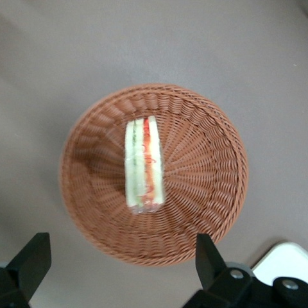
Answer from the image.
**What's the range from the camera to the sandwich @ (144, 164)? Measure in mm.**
344 mm

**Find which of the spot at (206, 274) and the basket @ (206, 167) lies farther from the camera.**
the basket @ (206, 167)

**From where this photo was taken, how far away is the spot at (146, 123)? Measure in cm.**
39.1 cm

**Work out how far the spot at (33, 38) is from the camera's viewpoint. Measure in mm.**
403 mm

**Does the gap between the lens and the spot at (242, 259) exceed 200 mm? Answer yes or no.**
yes

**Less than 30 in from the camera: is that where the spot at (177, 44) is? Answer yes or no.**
yes

